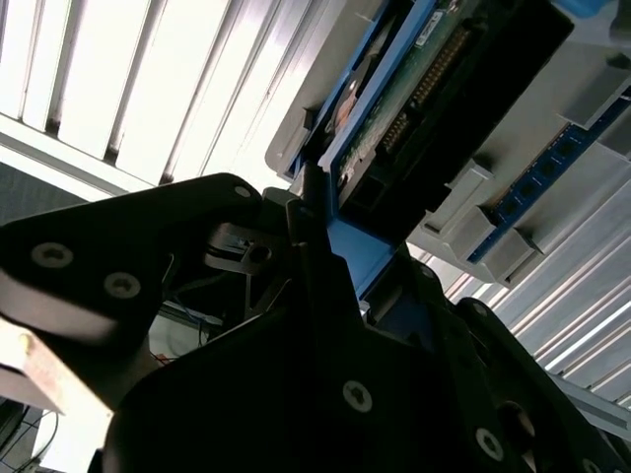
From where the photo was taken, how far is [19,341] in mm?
64

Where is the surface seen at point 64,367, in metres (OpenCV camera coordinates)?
(-0.039, 0.021, 0.060)

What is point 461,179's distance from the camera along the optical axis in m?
0.256

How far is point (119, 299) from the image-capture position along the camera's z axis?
64 millimetres

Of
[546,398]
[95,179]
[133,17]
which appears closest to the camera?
[546,398]

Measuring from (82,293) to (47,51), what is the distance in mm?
239

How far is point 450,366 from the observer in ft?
0.251

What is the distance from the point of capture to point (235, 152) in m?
0.263

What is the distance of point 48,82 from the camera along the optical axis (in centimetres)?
24.0

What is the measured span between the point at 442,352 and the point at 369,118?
8.2 centimetres

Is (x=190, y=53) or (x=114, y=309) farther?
(x=190, y=53)

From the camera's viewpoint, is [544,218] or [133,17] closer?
[133,17]

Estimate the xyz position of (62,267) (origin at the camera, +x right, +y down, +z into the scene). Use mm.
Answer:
(-42, 6, 64)

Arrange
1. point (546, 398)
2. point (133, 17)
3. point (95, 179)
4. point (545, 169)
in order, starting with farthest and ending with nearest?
point (95, 179) → point (545, 169) → point (133, 17) → point (546, 398)

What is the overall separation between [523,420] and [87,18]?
277mm

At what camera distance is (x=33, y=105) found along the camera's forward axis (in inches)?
9.74

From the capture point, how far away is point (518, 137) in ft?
0.804

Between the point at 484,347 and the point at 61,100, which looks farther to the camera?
the point at 61,100

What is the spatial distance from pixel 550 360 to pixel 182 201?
390 millimetres

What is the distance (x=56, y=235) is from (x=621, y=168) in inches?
12.73

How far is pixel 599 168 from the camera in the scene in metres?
0.260

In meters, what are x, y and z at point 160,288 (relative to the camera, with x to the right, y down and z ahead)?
(-0.028, 0.010, 0.070)

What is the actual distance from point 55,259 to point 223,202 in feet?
0.134
